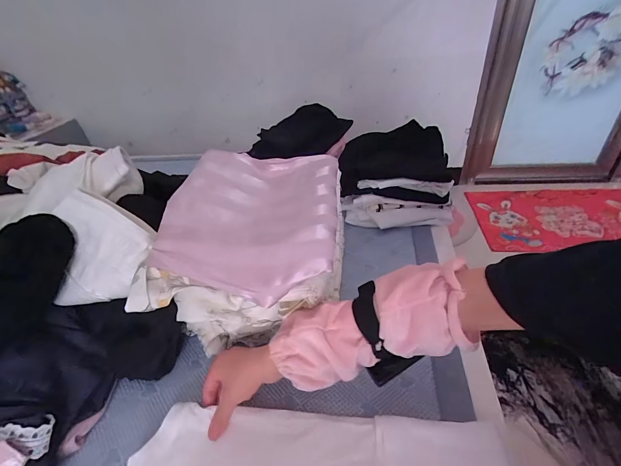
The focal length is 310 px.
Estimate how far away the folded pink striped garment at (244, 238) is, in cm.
42.9
